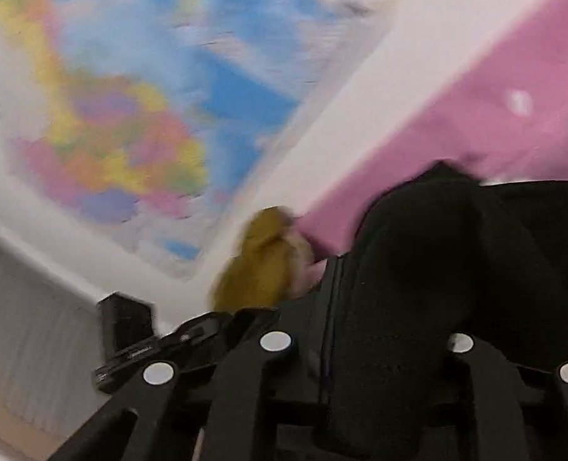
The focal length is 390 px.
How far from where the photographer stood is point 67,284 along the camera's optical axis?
1.625 metres

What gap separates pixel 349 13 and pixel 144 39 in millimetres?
266

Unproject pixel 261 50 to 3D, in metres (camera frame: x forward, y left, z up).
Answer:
(0.395, 0.031, 0.197)

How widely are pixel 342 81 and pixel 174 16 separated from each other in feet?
0.704

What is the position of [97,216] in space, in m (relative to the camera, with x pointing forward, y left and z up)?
(0.923, 0.492, 0.020)

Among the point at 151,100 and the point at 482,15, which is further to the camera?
the point at 151,100

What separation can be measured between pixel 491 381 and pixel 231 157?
20.96 inches

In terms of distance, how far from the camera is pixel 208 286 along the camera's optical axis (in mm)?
1071

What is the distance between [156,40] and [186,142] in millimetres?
179

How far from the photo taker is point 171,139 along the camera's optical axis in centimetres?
57.2

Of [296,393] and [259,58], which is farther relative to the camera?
[259,58]

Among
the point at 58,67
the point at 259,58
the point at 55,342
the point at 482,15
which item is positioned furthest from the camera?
the point at 55,342

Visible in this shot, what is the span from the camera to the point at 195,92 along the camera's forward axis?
0.477m

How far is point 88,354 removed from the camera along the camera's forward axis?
61.40 inches

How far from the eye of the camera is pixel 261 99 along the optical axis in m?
0.456

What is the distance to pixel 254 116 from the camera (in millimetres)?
485

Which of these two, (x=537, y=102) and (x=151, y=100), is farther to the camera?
(x=151, y=100)

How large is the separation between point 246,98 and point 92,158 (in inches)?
16.40

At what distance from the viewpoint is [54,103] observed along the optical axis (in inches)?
23.30

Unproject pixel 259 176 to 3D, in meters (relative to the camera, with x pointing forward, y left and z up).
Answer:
(0.586, 0.039, 0.082)

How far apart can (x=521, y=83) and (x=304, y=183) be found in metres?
0.340

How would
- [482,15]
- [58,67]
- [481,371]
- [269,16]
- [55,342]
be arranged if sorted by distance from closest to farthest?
[481,371], [482,15], [269,16], [58,67], [55,342]

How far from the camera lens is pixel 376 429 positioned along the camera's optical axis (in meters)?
0.072
